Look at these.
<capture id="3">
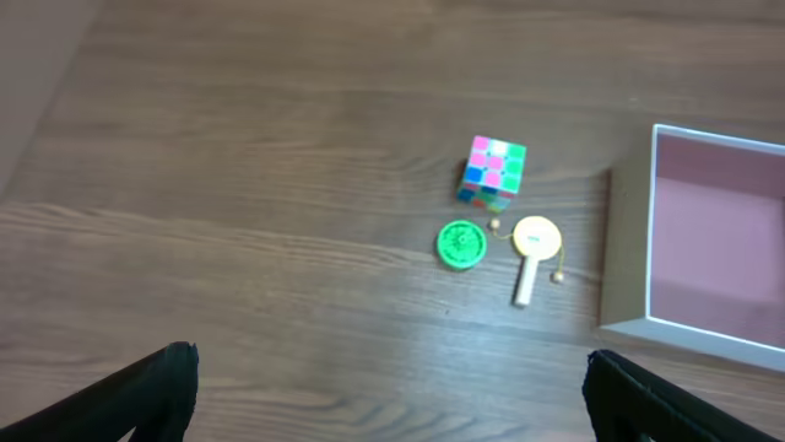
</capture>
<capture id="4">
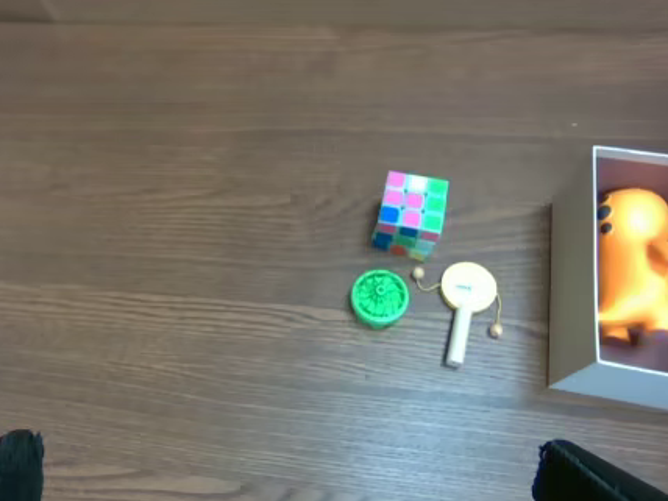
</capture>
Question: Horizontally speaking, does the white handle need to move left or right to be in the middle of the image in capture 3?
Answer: left

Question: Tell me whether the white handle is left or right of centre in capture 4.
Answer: right

